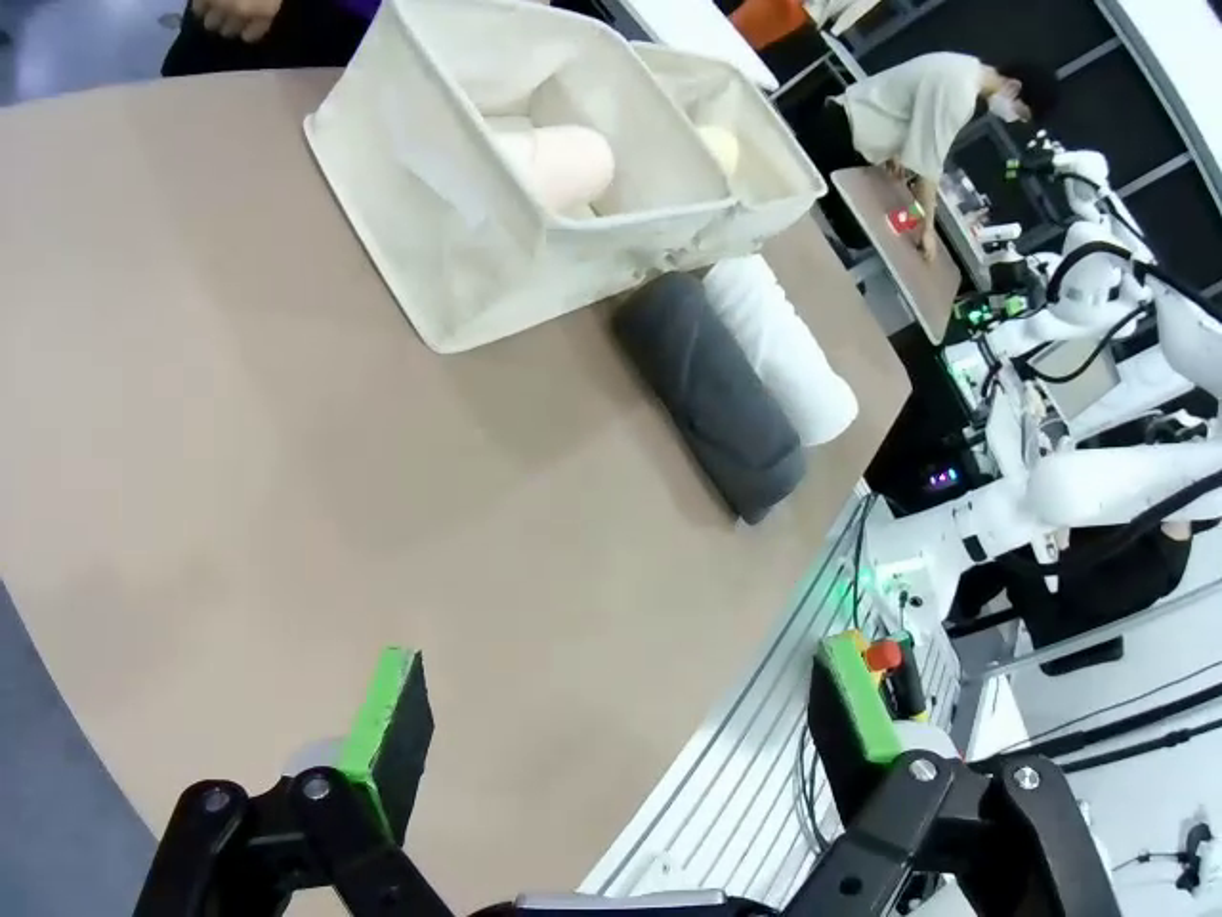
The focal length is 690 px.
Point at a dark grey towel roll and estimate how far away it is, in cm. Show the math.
Location: (736, 430)
Edge pixels: (644, 289), (782, 498)
Span in the image = sqrt((782 - 644)^2 + (498 - 289)^2) = 250 px
Physical span ≈ 20.5 cm
Depth = focal length * physical span / span in the image = 690 * 20.5 / 250 = 56.6 cm
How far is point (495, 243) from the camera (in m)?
0.389
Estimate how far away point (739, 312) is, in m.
0.672
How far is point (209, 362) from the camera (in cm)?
33.0
